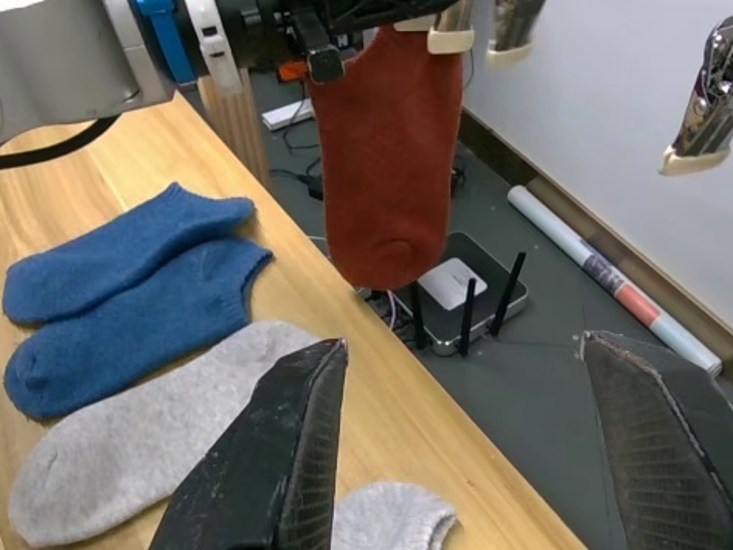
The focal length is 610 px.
In terms of distance from the camera, does the surface at (663, 392) exceed the surface at (177, 275)? Return a boolean.
Answer: false
between the surface at (22, 499) and the surface at (31, 204) which is further from camera
Answer: the surface at (31, 204)
Straight-line distance, the surface at (663, 392) to the surface at (31, 204)? No need to be exact.
Answer: approx. 55 centimetres
